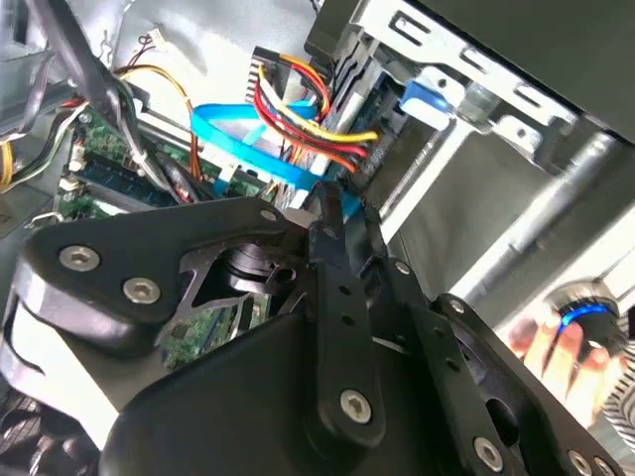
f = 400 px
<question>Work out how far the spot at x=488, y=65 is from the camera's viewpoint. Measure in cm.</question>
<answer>12.0 cm</answer>
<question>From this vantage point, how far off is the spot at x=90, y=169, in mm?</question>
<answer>285 mm</answer>
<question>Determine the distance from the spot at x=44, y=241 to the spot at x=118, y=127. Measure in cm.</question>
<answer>17.3 cm</answer>
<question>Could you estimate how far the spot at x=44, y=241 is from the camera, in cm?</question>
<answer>6.8 cm</answer>
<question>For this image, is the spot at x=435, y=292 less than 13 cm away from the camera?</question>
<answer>No</answer>
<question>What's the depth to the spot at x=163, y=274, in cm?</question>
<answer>7.4 cm</answer>
